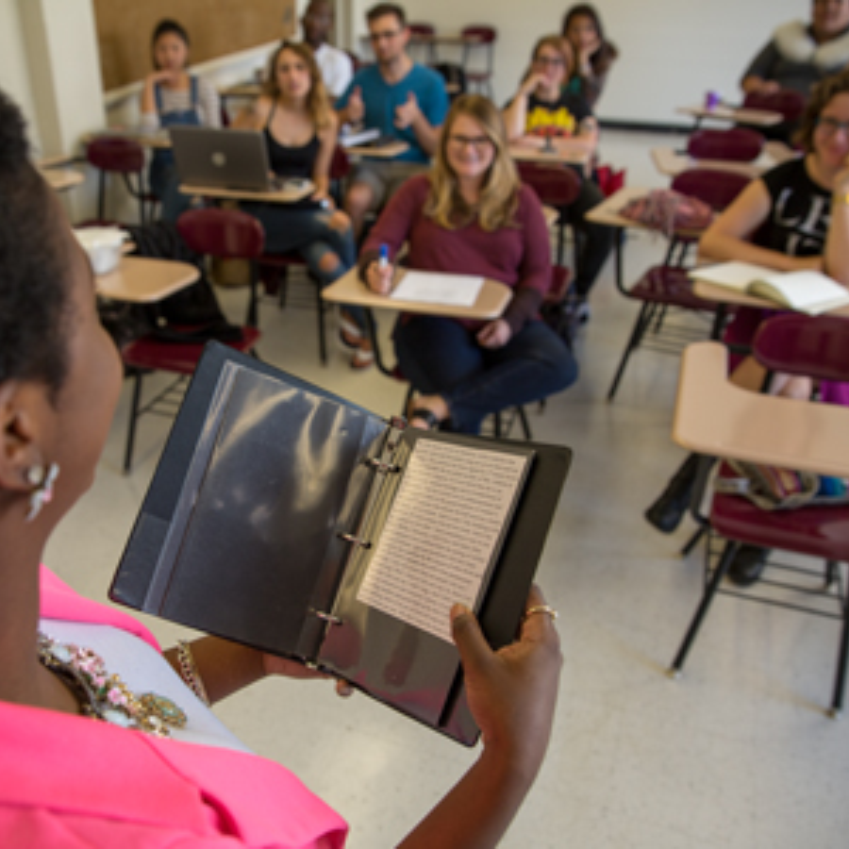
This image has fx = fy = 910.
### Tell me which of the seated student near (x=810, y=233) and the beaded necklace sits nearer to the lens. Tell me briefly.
The beaded necklace is the nearer one.

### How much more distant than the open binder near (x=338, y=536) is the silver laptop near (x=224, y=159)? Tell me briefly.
About 1947 millimeters further away.

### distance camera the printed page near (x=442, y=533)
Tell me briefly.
Around 683 millimeters.

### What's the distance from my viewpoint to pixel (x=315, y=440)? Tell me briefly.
728 millimeters.

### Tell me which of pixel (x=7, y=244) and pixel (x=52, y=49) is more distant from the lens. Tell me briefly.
Pixel (x=52, y=49) lies farther out.

